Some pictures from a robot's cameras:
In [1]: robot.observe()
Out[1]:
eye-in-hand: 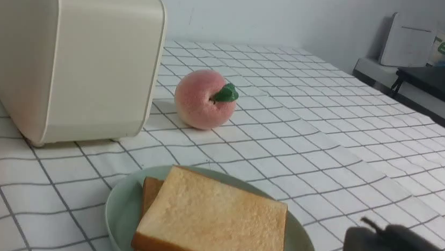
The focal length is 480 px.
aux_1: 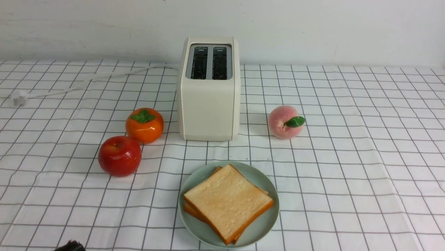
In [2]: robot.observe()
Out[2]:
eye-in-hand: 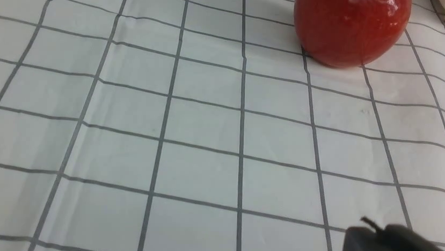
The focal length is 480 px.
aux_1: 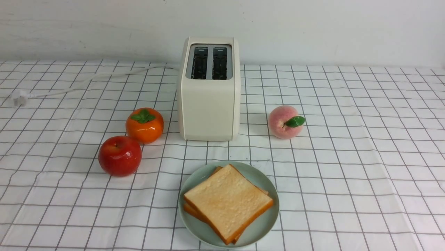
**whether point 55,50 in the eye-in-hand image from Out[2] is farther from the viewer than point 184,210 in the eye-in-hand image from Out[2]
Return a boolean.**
true

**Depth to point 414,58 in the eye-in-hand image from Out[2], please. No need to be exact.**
about 39 cm

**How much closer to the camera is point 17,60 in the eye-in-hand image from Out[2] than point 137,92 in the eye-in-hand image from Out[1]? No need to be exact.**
20 cm

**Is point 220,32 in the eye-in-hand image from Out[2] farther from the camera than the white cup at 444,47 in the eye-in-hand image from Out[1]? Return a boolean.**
false

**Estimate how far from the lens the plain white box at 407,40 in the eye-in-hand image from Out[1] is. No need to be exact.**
about 139 cm

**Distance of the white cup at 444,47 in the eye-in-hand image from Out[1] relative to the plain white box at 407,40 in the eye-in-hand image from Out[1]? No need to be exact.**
about 19 cm

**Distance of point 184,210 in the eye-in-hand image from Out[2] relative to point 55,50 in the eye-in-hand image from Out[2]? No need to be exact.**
about 13 cm

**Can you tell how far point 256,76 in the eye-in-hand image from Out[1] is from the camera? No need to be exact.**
about 88 cm

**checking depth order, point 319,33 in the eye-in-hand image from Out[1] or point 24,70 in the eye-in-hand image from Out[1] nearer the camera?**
point 24,70 in the eye-in-hand image from Out[1]

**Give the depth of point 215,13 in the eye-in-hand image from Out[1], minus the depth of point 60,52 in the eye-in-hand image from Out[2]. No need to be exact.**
69 cm

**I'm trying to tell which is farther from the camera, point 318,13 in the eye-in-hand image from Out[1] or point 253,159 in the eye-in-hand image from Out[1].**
point 318,13 in the eye-in-hand image from Out[1]

